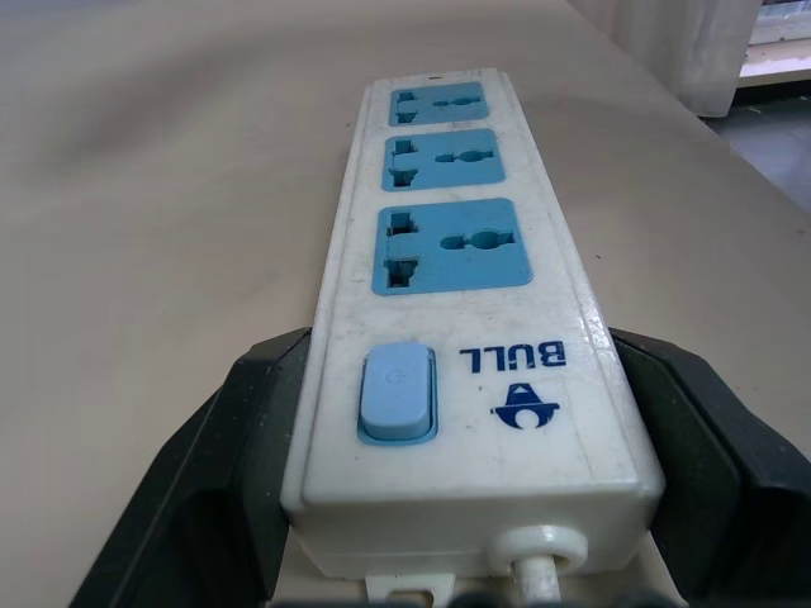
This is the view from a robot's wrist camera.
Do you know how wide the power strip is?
~2.3 inches.

